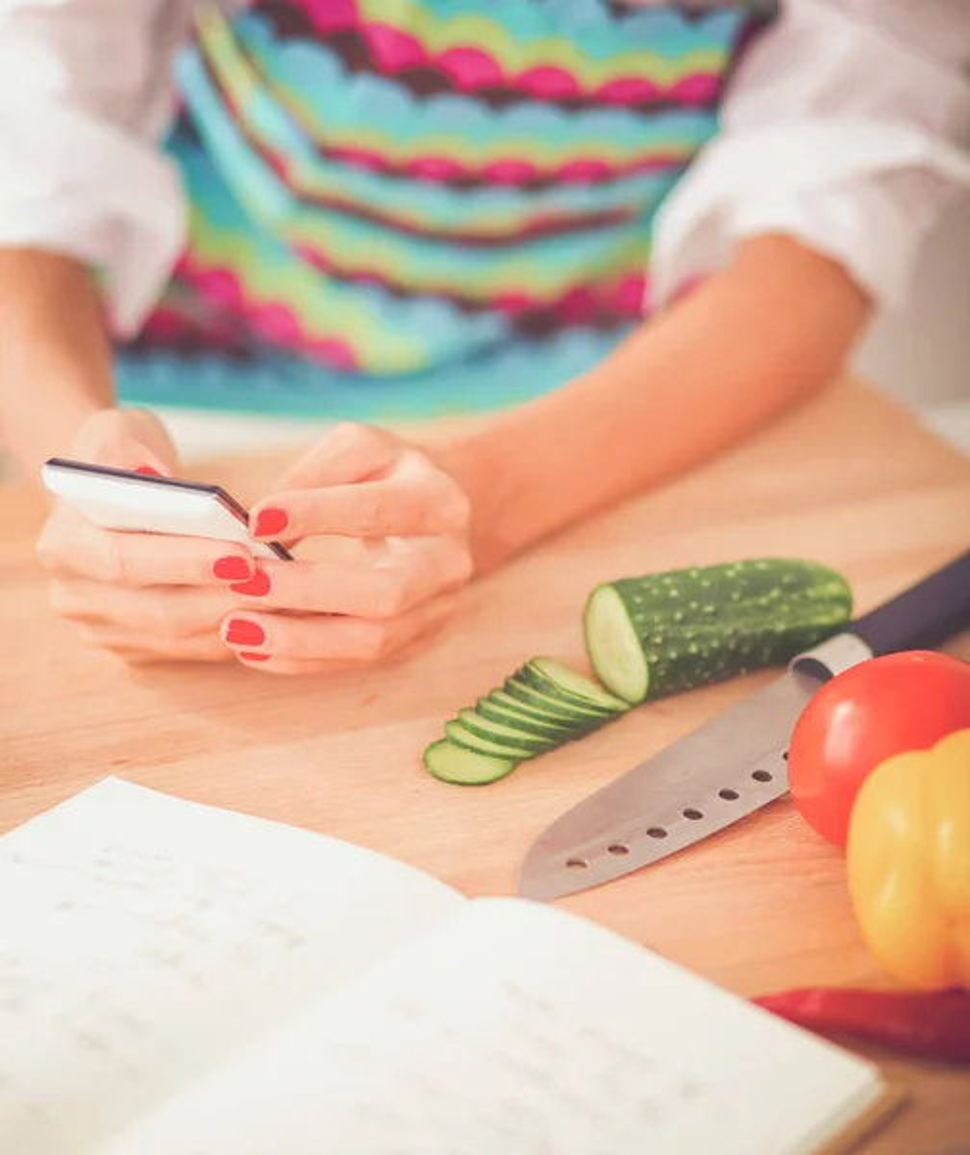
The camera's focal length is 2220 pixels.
true width of the cucumber @ (709, 622): 0.04 m
true distance the cucumber @ (709, 622) to the white smartphone @ (154, 505): 0.21 m
the sliced cucumber @ (520, 722) depth: 0.81 m
